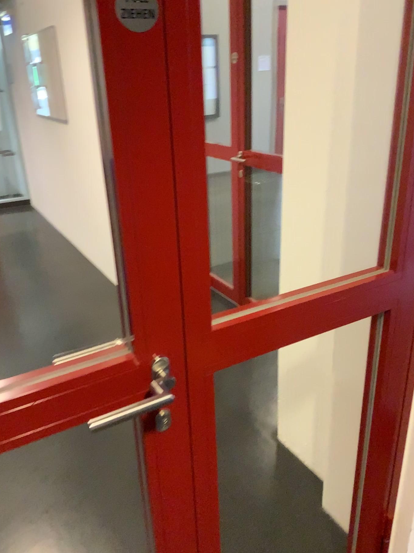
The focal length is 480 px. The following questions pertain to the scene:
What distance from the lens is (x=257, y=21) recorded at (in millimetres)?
2706

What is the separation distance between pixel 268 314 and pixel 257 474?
131 centimetres

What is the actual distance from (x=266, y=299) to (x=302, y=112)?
0.82m

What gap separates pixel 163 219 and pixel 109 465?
1.65m

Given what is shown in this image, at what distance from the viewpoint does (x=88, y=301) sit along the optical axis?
3.61 meters

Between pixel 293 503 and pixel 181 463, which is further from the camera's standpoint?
pixel 293 503

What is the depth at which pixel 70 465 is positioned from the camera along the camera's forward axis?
210 cm

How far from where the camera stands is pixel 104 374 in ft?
2.65

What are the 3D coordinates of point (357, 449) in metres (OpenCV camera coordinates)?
(0.44, 0.51, 1.43)

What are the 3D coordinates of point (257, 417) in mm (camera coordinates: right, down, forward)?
(240, 675, 2320)

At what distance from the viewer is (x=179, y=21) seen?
671 millimetres

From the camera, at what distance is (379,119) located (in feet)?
4.05

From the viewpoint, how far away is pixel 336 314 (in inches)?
41.0

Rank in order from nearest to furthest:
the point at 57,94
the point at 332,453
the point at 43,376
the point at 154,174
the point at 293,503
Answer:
the point at 154,174, the point at 43,376, the point at 332,453, the point at 293,503, the point at 57,94

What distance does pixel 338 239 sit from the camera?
1424 mm

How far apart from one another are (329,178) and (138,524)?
4.64ft

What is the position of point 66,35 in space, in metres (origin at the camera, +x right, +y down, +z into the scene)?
(-1.12, -1.91, 3.82)

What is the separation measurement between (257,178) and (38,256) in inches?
97.7

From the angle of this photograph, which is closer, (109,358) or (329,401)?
(109,358)

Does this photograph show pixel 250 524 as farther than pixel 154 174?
Yes

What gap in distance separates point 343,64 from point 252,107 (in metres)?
1.54

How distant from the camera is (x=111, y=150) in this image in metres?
0.69

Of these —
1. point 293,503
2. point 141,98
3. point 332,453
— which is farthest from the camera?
point 293,503
